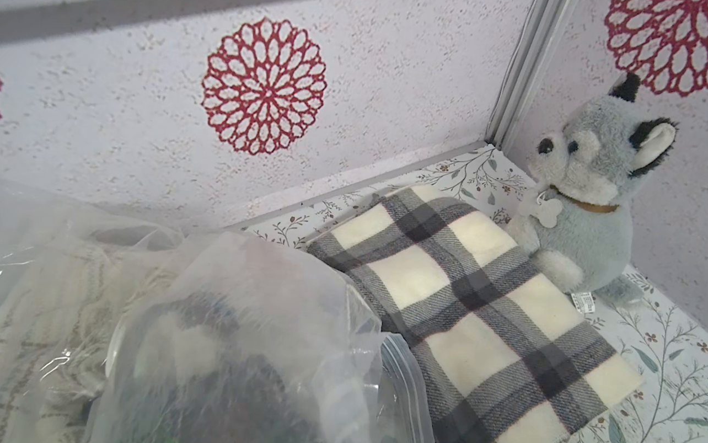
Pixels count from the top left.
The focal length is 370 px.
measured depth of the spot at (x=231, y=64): 0.447 meters
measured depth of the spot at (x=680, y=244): 0.545 meters
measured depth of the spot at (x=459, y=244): 0.506 meters
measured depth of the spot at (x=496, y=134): 0.767 meters
